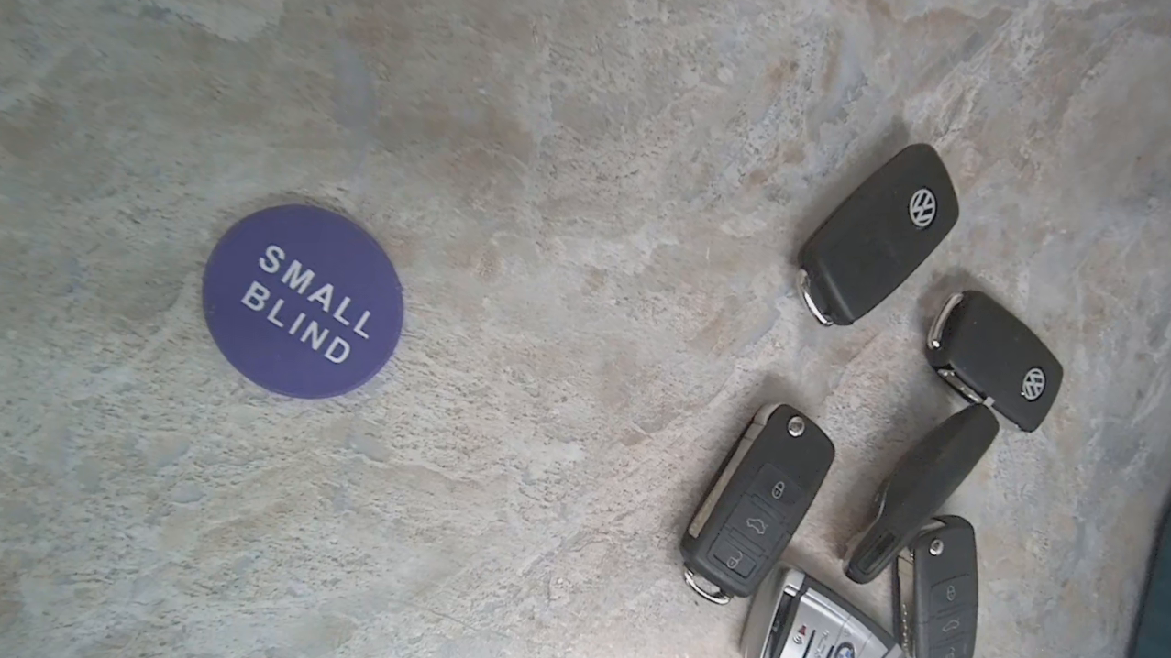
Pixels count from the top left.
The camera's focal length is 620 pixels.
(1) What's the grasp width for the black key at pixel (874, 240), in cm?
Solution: 3.5 cm
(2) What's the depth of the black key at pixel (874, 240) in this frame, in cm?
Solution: 21.0 cm
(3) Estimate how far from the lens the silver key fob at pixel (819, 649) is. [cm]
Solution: 23.1 cm
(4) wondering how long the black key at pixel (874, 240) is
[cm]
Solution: 6.6 cm
